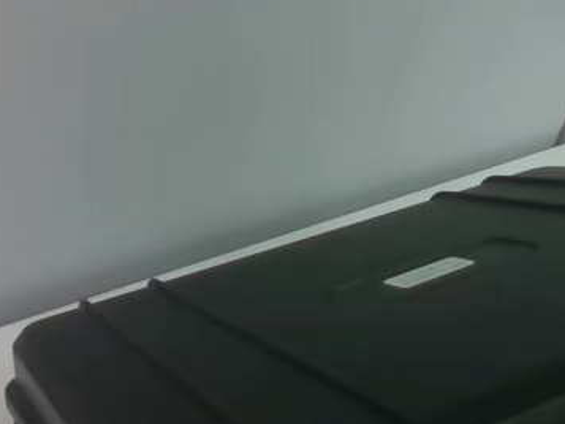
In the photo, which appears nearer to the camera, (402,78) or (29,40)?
(29,40)

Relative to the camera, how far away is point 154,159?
1.609ft

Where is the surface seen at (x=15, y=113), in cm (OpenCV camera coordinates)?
(-11.9, -4.4, 43.0)

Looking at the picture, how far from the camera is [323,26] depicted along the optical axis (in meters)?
0.477

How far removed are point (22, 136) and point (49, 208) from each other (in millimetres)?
53

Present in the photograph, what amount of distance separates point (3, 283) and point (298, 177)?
0.173m

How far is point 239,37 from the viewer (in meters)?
0.456

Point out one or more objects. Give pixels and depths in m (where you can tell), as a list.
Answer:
- raised lid (394, 347)
- grey panelled wall (238, 13): 0.446 m

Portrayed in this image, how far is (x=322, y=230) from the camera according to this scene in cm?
58.4

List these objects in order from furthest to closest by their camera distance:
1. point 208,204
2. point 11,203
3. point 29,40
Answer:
point 208,204 > point 11,203 > point 29,40

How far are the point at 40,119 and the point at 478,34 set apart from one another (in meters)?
0.244

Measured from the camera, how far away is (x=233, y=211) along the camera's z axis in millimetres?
551

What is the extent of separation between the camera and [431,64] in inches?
21.06

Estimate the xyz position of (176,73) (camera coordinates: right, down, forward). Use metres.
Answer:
(-0.050, -0.065, 0.456)

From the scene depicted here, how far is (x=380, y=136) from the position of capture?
0.562m

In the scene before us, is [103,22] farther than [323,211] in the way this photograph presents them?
No

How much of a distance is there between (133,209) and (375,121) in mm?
146

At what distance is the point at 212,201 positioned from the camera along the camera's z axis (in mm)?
537
